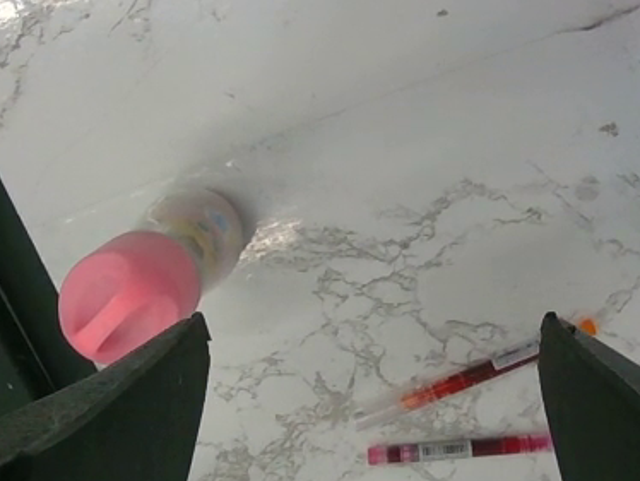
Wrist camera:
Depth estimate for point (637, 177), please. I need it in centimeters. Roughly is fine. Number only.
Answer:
33
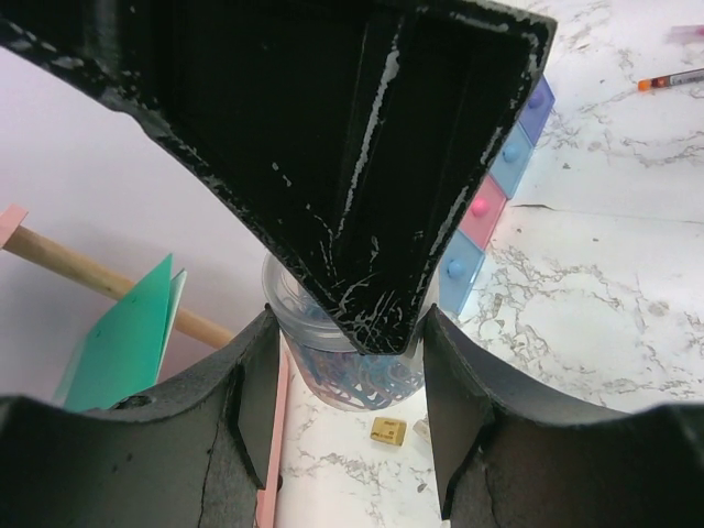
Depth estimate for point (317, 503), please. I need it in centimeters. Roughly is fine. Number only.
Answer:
45
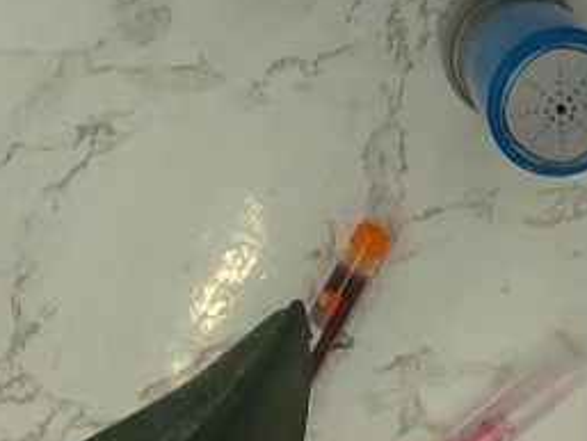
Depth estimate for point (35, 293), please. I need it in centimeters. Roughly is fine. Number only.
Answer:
24
